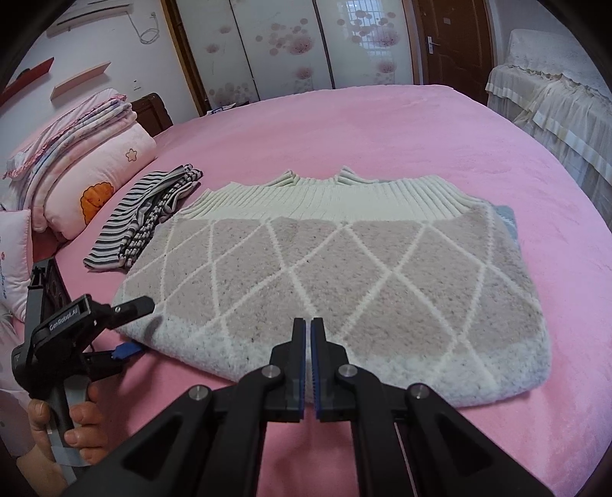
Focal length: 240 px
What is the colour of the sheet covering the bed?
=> Pink
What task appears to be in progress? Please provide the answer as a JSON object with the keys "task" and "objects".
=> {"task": "folding or arranging clothing", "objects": ["knit garment", "striped garment"]}
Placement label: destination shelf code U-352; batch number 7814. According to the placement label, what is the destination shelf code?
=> U-352
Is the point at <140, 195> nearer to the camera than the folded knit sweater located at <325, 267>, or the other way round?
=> folded knit sweater located at <325, 267>
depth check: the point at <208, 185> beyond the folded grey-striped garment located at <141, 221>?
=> Yep
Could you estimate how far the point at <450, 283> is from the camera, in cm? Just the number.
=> 16
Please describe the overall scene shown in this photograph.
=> The photograph shows a bedroom in which a patterned knit garment and a smaller striped garment lie on a large bed. Folded bedding and pillows are stacked at the left, while sliding panels with a floral design and a brown door stand in the background. Black gripper jaws are visible at the bottom edge, and a hand holds another gripper device at the left.
